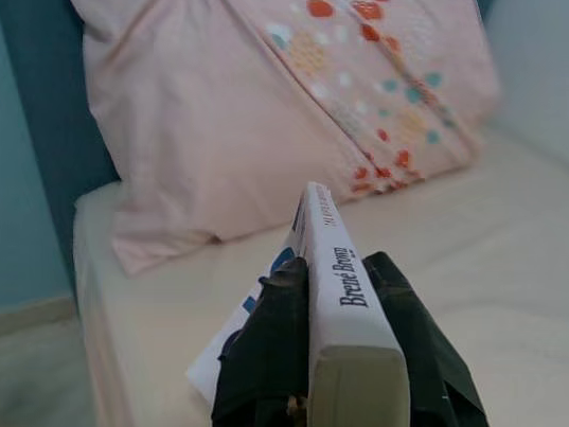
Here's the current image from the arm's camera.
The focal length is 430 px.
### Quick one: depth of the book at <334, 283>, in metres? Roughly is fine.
~0.08 m

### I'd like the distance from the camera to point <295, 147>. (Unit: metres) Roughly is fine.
~0.54 m

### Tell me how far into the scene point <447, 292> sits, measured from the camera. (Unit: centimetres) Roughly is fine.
~50 cm

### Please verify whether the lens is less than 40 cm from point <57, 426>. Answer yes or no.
no

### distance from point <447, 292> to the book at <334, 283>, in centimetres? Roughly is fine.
~47 cm

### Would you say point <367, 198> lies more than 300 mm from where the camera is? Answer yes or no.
yes

